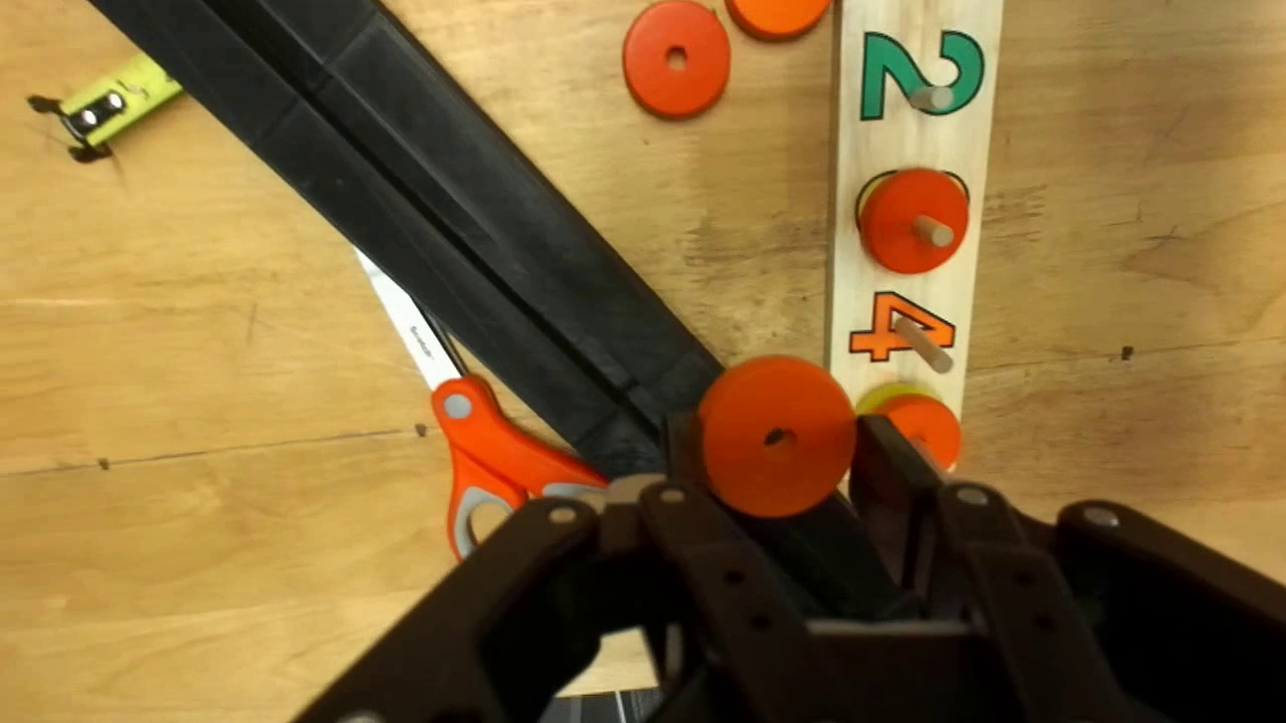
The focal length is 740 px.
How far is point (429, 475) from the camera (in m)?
0.313
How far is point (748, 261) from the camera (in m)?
0.283
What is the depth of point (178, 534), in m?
0.321
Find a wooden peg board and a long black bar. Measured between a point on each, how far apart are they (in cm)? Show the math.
Wooden peg board: at (898, 136), depth: about 25.7 cm
Long black bar: at (482, 201), depth: about 25.4 cm
Difference in the image plane: about 14.6 cm
Depth difference = 25.7 - 25.4 = 0.3 cm
Straight-line distance = sqrt(difference in the image plane^2 + depth difference^2) = sqrt(14.6^2 + 0.3^2) = 14.6 cm
